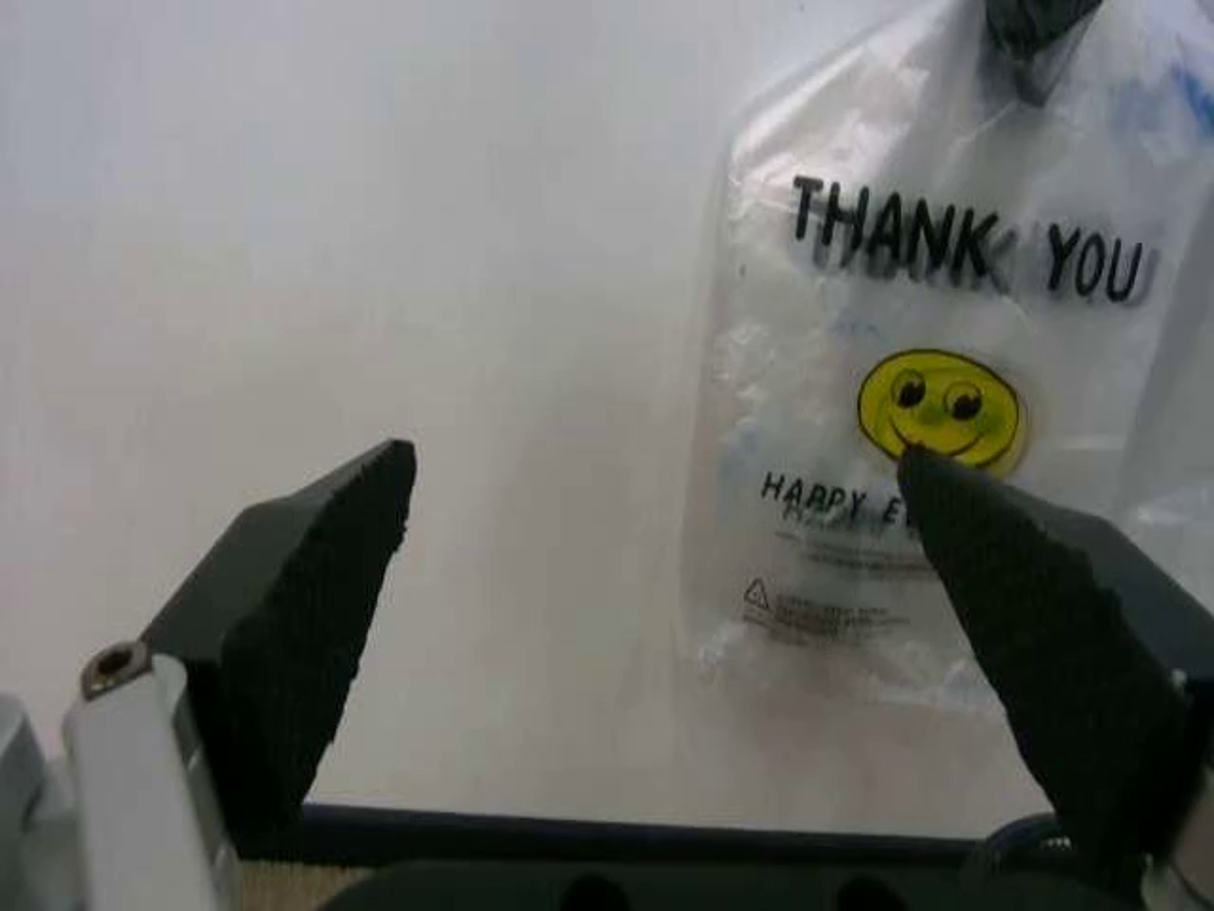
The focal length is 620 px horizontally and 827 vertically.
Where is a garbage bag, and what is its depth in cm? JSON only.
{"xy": [930, 380], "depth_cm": 41.6}
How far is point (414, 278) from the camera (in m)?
0.44
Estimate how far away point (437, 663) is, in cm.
52.1
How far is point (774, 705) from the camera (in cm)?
52.0
